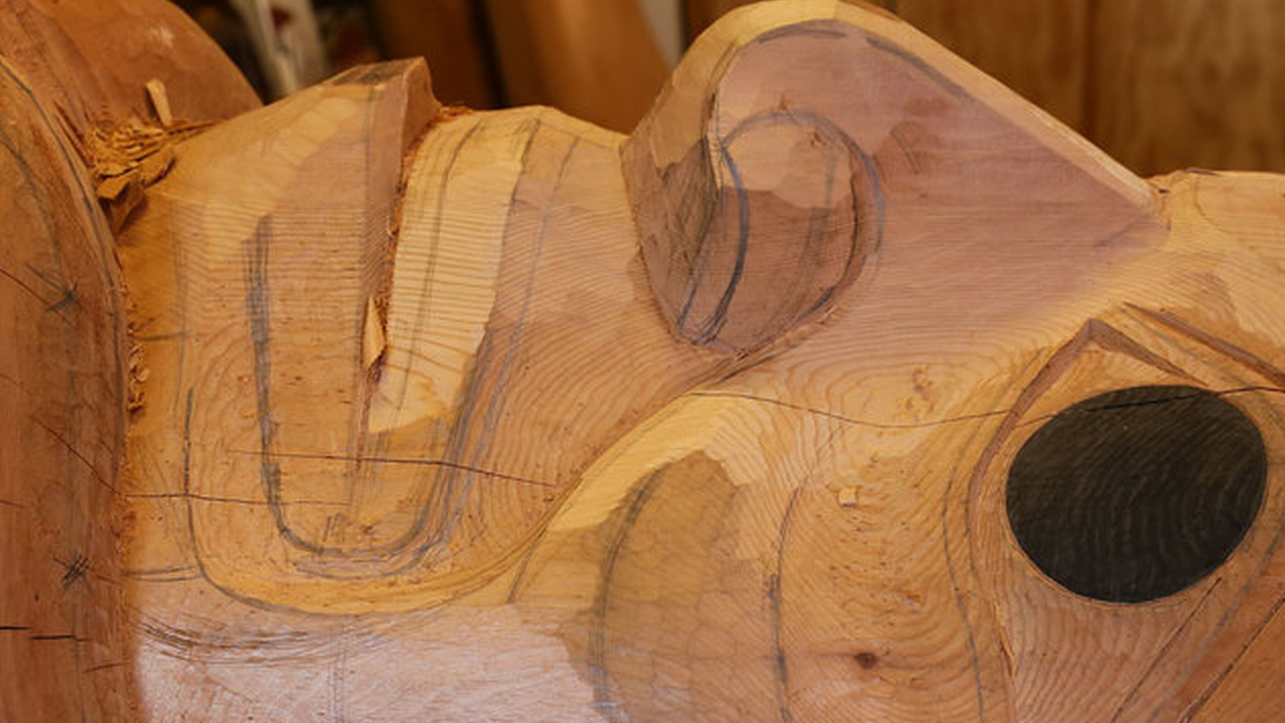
width of the black painted eye near [1137, 491]?
a: 10 cm
b: 36 cm
c: 19 cm
Answer:
a: 10 cm
